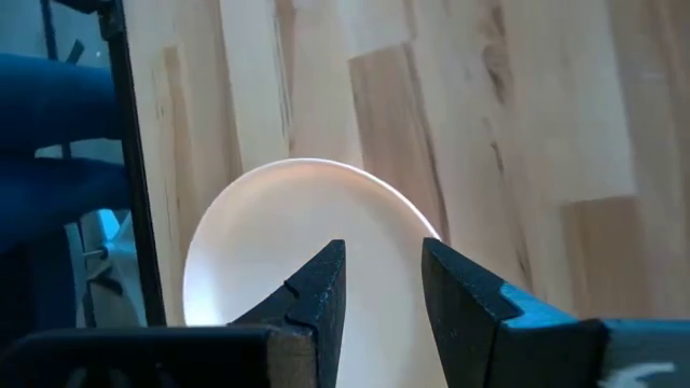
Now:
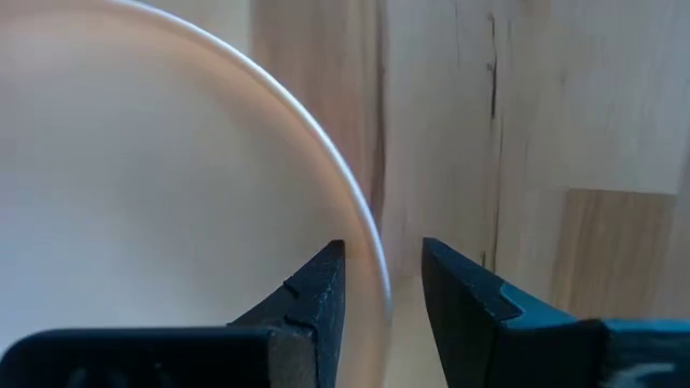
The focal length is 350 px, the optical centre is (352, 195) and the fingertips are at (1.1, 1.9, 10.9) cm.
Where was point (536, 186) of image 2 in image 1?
[540, 205]
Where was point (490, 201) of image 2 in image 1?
[513, 223]
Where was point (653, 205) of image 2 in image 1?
[624, 206]
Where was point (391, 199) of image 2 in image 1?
[454, 234]
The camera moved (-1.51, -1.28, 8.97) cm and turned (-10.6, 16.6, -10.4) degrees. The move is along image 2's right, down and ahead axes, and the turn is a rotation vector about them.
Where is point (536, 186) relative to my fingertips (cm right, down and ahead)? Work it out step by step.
Same point in image 1: (540, 205)
Lens distortion: small
Without the rotation = (540, 205) rotated by (10.6, -16.6, 10.4) degrees = (426, 164)
Shift in x = 426 - 536 = -110 px
Pixels from centre = 426 - 352 = 74 px
Depth = (focal length * move right - pixels from centre * move ahead) / shift = (350 * (-1.51) - 74 * 8.97) / (-110) = (-528.5 - 663.78) / (-110) = -1192.28 / (-110) = 10.8 cm
Right of the camera = (x - centre x) * depth / focal length = (536 - 352) * 10.8 / 350 = 5.7 cm
Down from the camera = (y - centre y) * depth / focal length = (186 - 195) * 10.8 / 350 = -0.3 cm
Offset = (right, down, depth) - fingertips = (5.7, -0.3, 10.8) - (1.1, 1.9, 10.9) = (4.6, -2.2, -0.1) cm
Between the fingers? no
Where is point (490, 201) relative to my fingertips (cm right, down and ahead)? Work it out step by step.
Same point in image 1: (513, 223)
Lens distortion: small
Without the rotation = (513, 223) rotated by (10.6, -16.6, 10.4) degrees = (401, 176)
Shift in x = 401 - 490 = -89 px
Pixels from centre = 401 - 352 = 49 px
Depth = (focal length * move right - pixels from centre * move ahead) / shift = (350 * (-1.51) - 49 * 8.97) / (-89) = (-528.5 - 439.53) / (-89) = -968.03 / (-89) = 10.9 cm
Right of the camera = (x - centre x) * depth / focal length = (490 - 352) * 10.9 / 350 = 4.3 cm
Down from the camera = (y - centre y) * depth / focal length = (201 - 195) * 10.9 / 350 = 0.2 cm
Offset = (right, down, depth) - fingertips = (4.3, 0.2, 10.9) - (1.1, 1.9, 10.9) = (3.2, -1.7, 0.0) cm
Between the fingers? maybe
